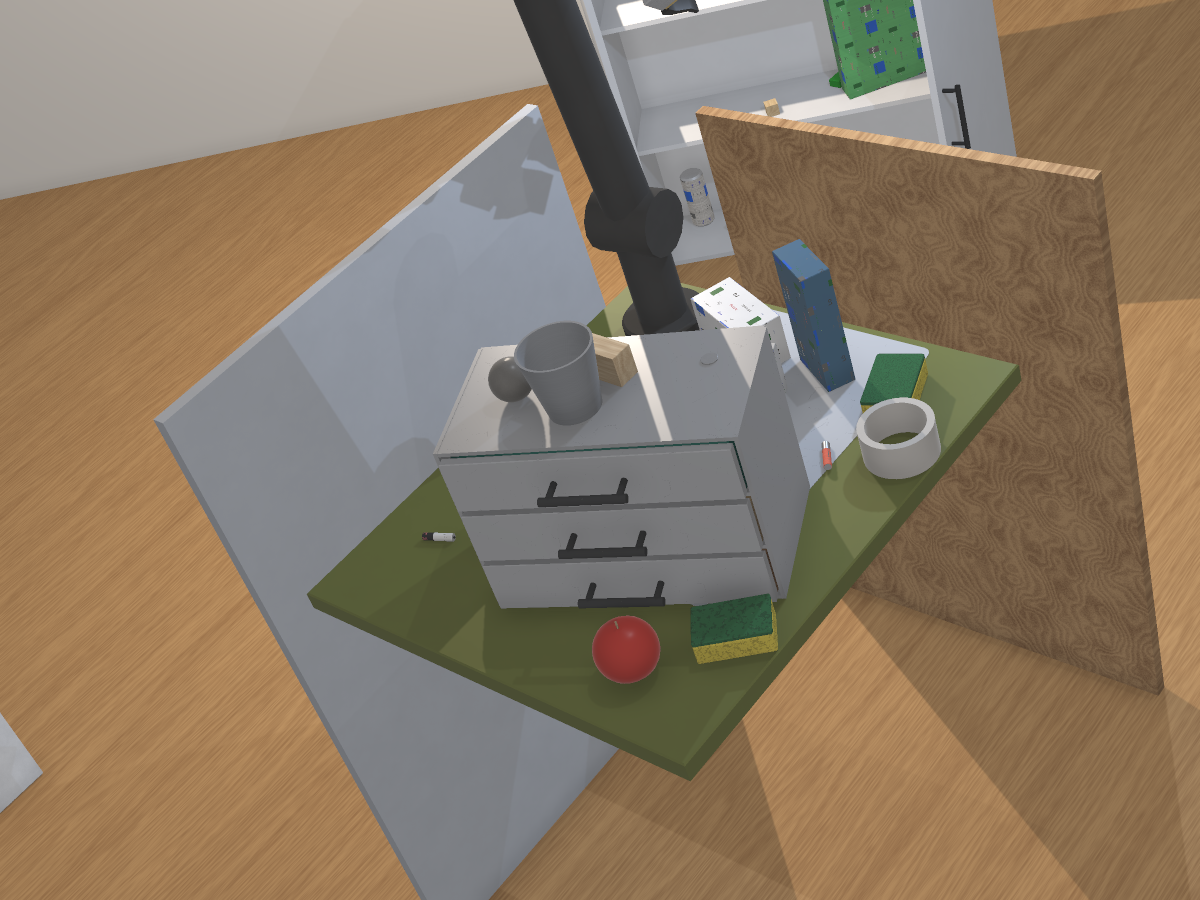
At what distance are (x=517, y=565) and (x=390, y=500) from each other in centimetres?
47.5

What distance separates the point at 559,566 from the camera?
2.134 meters

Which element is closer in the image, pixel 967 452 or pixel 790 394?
pixel 790 394

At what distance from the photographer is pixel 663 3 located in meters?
2.480

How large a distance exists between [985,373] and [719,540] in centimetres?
48.0

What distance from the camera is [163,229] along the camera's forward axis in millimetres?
5038

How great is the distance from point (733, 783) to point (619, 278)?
1554 mm

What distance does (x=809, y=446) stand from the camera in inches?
90.14

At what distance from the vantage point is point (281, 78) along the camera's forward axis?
511.9 centimetres

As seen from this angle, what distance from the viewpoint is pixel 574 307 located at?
2771mm

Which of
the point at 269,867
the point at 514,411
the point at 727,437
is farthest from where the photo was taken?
the point at 269,867

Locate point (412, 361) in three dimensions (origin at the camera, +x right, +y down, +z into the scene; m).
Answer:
(-0.260, -0.123, 2.543)

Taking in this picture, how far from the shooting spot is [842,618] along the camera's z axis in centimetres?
322.8

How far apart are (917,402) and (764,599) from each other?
34.3 cm

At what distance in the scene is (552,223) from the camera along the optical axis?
2688mm

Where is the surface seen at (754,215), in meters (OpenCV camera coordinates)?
(0.234, -0.355, 2.777)

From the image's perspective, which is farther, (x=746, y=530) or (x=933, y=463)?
(x=933, y=463)
